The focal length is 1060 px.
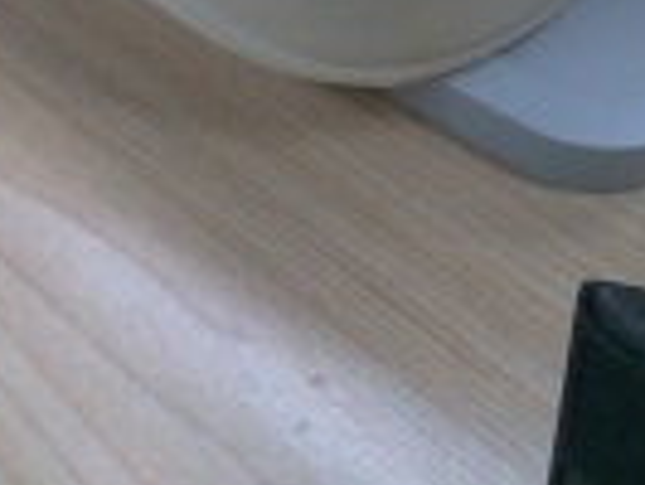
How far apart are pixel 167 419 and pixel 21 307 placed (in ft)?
0.109

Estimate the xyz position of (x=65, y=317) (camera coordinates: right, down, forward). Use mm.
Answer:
(-43, 13, 174)

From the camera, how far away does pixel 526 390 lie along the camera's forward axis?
166mm

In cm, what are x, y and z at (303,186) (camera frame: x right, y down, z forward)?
(-0.4, -0.9, 18.4)

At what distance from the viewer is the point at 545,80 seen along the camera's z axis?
17.8 centimetres

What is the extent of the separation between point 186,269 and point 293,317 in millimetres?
20

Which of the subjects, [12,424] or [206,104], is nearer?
[12,424]

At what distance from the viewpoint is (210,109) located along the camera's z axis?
19.2cm

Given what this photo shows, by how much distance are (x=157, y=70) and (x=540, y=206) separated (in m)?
0.072

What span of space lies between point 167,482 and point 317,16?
0.073 m

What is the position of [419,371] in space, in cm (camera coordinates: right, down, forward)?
(1.4, 2.0, 16.8)

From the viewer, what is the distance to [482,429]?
0.537 ft

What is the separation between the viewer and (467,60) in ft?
0.571

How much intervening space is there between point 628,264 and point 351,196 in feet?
0.143

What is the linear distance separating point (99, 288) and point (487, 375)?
0.064m

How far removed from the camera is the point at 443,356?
16.9cm

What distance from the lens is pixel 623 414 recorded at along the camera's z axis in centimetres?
9.5

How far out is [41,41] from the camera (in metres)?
0.202

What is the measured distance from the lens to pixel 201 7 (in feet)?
0.529
